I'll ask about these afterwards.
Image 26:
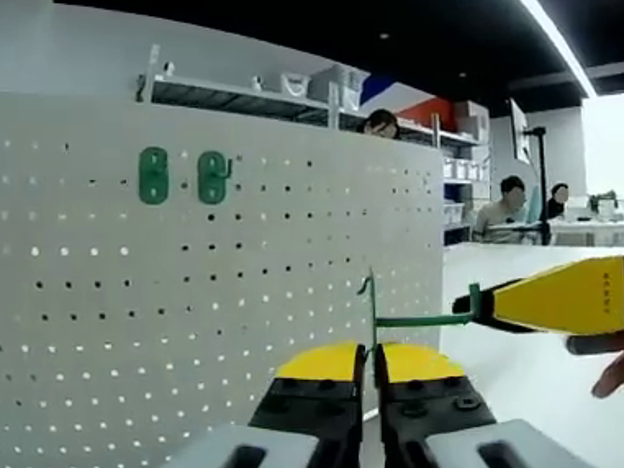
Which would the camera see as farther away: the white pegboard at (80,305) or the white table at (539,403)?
the white table
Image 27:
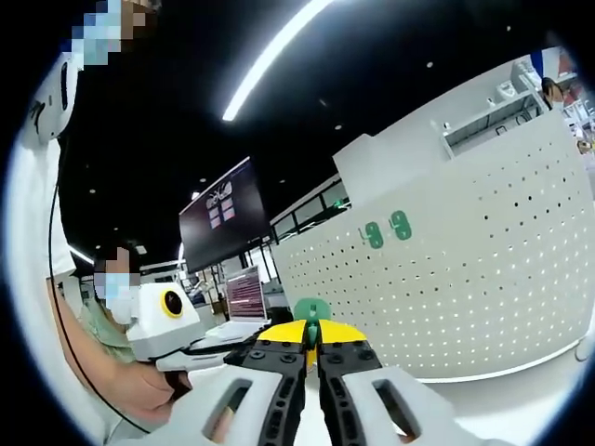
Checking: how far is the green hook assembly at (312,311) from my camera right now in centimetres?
12.4 centimeters
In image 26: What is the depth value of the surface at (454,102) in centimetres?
479.6 centimeters
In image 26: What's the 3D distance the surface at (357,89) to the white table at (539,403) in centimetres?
306.2 centimeters
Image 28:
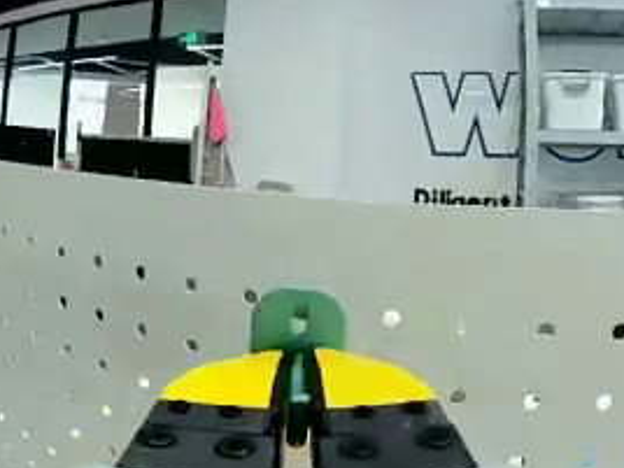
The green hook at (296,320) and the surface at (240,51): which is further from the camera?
the surface at (240,51)
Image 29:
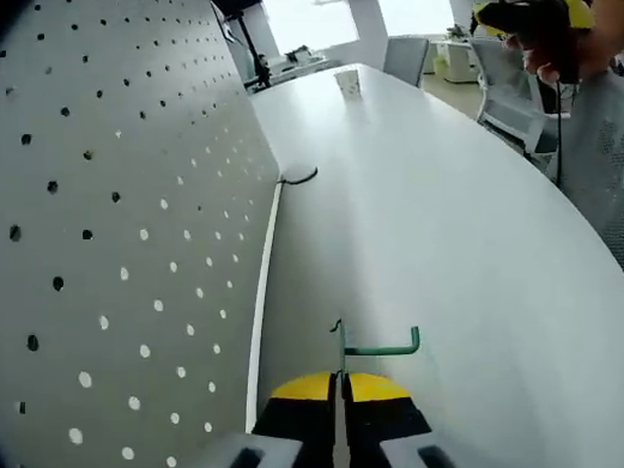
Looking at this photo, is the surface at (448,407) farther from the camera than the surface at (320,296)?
no
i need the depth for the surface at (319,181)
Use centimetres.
34.2 centimeters
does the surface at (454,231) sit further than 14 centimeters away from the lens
yes
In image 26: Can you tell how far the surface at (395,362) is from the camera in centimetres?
9.0 centimeters
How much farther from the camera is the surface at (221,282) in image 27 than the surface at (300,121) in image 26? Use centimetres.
57.5 centimeters
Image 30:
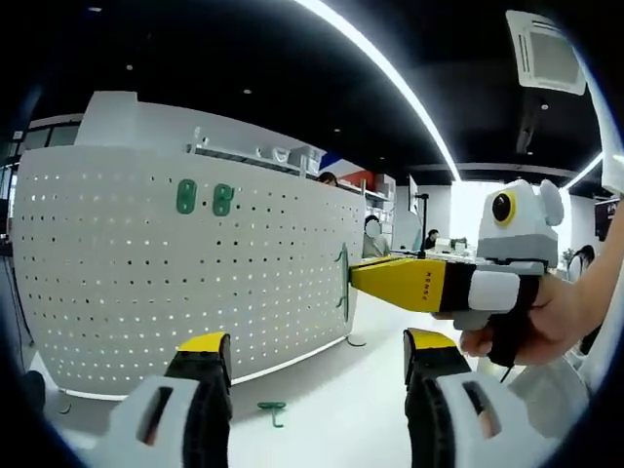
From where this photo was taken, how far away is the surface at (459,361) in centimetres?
6.1 centimeters
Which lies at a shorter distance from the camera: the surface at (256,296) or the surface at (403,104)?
the surface at (256,296)
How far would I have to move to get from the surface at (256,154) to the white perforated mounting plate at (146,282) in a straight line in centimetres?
247.6 centimeters
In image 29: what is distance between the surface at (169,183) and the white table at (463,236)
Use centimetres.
23.3 centimeters
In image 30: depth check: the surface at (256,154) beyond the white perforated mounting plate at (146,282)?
yes
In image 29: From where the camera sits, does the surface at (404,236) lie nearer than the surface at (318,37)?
yes
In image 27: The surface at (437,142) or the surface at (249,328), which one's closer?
the surface at (249,328)
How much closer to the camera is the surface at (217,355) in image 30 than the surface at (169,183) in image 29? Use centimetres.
5.7 centimeters
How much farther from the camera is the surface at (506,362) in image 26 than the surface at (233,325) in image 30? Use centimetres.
23.4 centimeters
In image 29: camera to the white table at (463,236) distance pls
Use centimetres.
19.7 centimeters
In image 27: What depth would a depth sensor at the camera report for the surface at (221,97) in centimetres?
155.0 centimeters
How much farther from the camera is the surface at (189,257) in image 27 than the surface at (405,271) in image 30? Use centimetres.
79.2 centimeters
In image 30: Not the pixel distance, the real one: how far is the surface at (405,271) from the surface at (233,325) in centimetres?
28.3 centimeters
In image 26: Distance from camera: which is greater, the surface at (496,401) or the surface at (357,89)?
the surface at (357,89)
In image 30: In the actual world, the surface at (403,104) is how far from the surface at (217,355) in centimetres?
319.6 centimeters
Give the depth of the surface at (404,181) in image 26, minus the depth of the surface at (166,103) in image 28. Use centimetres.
-330.2 centimeters
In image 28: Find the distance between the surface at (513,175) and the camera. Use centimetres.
242.7 centimeters
